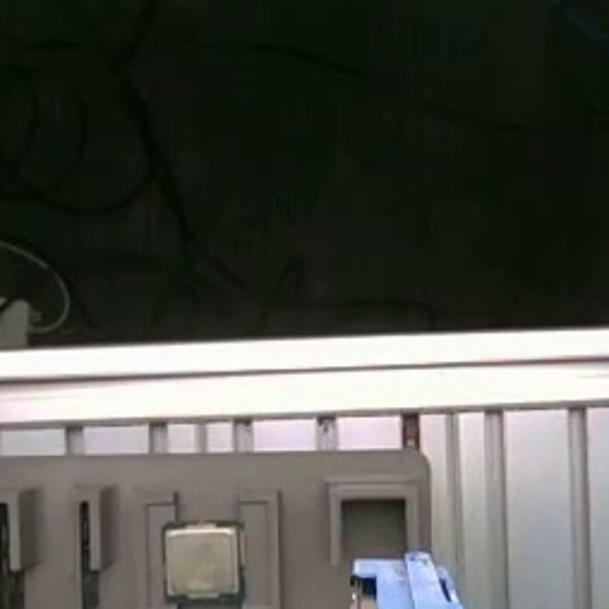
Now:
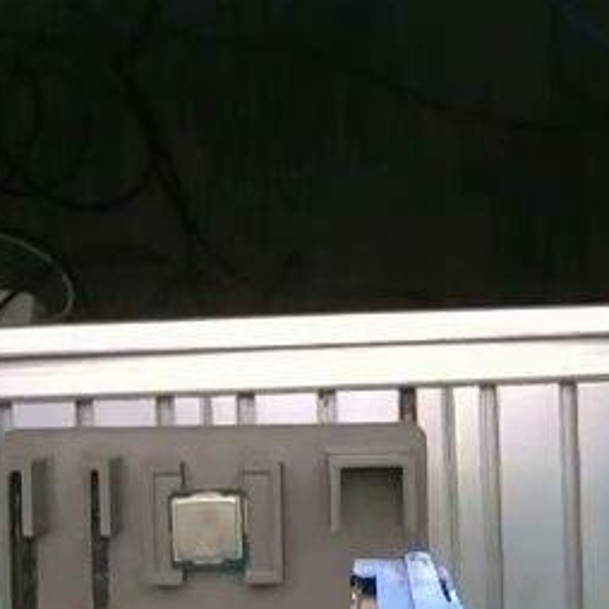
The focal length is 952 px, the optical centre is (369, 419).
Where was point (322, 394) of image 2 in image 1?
[321, 420]
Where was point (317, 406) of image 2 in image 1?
[316, 433]
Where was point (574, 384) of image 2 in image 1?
[583, 410]
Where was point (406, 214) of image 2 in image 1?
[407, 220]
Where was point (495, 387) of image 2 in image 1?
[501, 413]
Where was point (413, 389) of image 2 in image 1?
[416, 415]
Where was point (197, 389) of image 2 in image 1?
[192, 415]
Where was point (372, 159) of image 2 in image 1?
[373, 164]
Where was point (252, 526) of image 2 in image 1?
[249, 558]
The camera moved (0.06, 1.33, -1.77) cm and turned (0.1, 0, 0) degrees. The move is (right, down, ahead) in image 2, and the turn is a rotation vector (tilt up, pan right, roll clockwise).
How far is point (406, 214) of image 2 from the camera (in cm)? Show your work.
Same point in image 1: (407, 220)
Lens distortion: small
With the camera's turn undone = (407, 220) rotated by (-0.1, 0, 0) degrees = (407, 222)
Parallax in y = 222 - 214 = 8 px, too small to triangulate
Depth ≈ 131.2 cm
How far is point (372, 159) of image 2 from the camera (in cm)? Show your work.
Same point in image 1: (373, 164)
Lens distortion: small
With the camera's turn undone = (373, 164) rotated by (-0.1, 0, 0) degrees = (373, 166)
Parallax in y = 166 - 159 = 7 px, too small to triangulate
Depth ≈ 130.8 cm
